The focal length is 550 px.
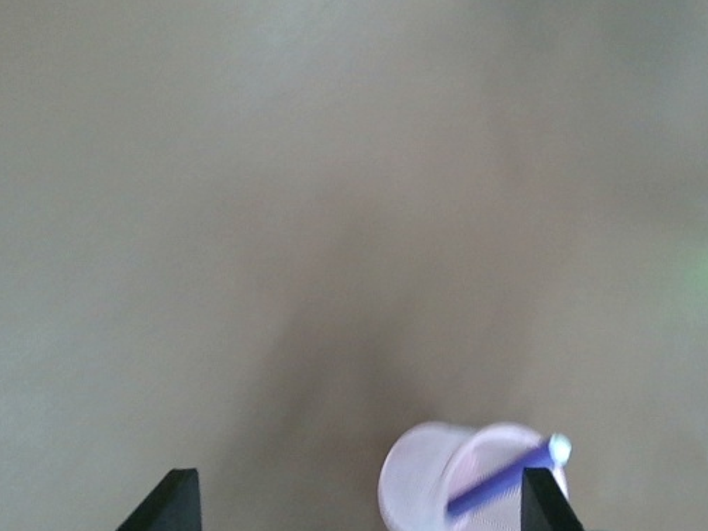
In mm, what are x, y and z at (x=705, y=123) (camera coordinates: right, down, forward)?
(382, -155, 563)

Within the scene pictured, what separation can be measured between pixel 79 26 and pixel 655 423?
0.539 metres

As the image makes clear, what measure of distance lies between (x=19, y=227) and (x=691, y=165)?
1.942 feet

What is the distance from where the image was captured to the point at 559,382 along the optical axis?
43.3 centimetres

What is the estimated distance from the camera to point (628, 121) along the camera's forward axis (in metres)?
0.523

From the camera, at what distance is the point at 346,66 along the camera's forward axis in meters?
0.429

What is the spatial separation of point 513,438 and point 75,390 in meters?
0.253

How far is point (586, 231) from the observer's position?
47.5 cm

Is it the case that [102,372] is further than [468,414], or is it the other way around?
[468,414]

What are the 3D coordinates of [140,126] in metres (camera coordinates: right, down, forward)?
(-0.139, -0.091, 0.367)

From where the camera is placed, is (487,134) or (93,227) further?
(487,134)

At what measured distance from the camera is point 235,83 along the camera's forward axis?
0.395 m

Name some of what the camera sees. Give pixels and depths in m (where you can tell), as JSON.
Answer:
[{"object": "pink holder", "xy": [465, 511]}, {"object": "dark purple pen", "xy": [500, 479], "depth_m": 0.265}]

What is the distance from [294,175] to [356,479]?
0.707ft

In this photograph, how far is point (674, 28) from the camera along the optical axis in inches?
22.82

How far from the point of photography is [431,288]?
41.2 centimetres

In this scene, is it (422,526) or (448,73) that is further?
(448,73)

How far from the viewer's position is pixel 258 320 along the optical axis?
366mm
